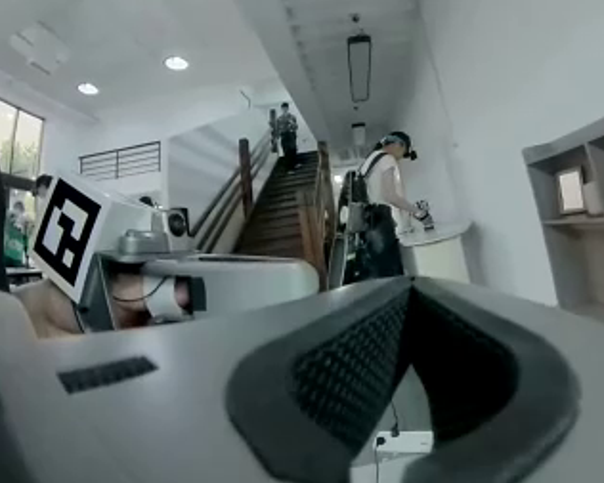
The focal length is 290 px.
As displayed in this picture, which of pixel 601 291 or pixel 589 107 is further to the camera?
pixel 601 291

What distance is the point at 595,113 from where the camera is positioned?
0.49m

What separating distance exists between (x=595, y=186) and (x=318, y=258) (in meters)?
2.46

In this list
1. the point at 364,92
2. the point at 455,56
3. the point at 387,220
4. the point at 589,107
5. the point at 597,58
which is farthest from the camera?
the point at 364,92

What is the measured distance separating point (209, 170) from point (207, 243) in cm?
96.2

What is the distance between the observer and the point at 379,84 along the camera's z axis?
3122mm

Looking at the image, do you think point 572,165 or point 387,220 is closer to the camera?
point 572,165

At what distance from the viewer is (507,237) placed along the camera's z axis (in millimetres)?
1283

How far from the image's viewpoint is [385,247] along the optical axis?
1.97 meters

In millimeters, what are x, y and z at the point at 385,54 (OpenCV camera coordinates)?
(748, -1906, 2499)

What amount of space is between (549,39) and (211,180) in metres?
4.01

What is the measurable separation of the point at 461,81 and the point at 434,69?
503 millimetres

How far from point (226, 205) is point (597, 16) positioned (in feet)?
14.51

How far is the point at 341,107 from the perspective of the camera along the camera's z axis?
3770 millimetres

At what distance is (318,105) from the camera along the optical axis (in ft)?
11.52

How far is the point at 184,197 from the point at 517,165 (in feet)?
10.86

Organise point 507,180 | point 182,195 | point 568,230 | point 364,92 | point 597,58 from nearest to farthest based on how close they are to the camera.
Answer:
point 597,58 < point 568,230 < point 507,180 < point 364,92 < point 182,195

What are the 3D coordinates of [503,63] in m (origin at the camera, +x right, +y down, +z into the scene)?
(0.849, -0.752, 0.885)

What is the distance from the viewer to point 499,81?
3.155ft

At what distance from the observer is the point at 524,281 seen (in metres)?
1.21

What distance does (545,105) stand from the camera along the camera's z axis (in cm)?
70.4

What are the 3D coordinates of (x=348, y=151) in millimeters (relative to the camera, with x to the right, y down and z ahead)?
(773, -1563, 5014)

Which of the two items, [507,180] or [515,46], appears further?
[507,180]
